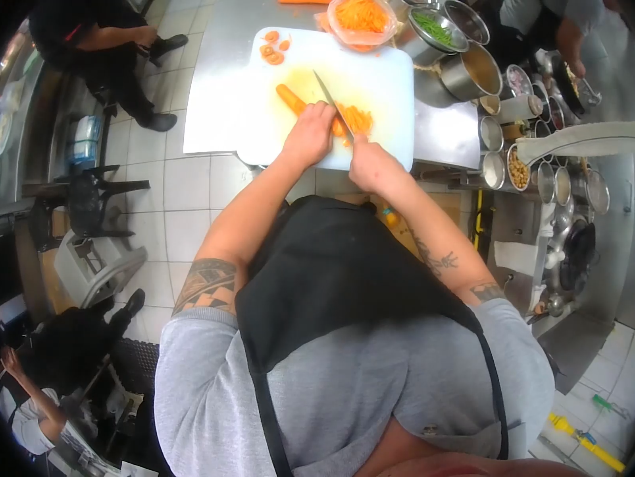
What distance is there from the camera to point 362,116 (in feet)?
1.57

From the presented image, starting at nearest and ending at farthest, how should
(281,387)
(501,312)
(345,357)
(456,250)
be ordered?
(281,387), (345,357), (501,312), (456,250)

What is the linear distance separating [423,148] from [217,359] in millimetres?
622

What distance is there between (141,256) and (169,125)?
76.2 cm

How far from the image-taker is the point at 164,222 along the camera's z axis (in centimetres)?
121.0

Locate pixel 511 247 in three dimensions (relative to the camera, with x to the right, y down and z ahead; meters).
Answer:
(1.046, 0.053, 1.017)

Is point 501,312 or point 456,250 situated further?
point 456,250

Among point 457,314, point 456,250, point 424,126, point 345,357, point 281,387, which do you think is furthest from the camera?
point 424,126

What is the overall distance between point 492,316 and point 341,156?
0.41 metres

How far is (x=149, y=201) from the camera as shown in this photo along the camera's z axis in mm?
1171

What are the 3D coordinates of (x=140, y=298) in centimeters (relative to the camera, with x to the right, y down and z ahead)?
(-110.1, 37.3, 118.3)

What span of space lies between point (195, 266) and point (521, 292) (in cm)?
145.7

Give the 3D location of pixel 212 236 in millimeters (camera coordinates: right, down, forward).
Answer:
(-138, -3, 300)

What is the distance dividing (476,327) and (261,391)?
207mm

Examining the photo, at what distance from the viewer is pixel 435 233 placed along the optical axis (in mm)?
337

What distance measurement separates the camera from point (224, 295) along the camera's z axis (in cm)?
25.2

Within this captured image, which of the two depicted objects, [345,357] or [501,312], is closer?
[345,357]

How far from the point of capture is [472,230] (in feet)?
4.88

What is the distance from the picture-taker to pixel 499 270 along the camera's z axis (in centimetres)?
109.4

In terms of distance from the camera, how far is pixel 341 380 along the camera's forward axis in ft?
0.53

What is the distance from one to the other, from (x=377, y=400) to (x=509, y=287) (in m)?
1.43

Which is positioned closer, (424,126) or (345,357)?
(345,357)

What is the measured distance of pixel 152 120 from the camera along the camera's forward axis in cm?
110.0
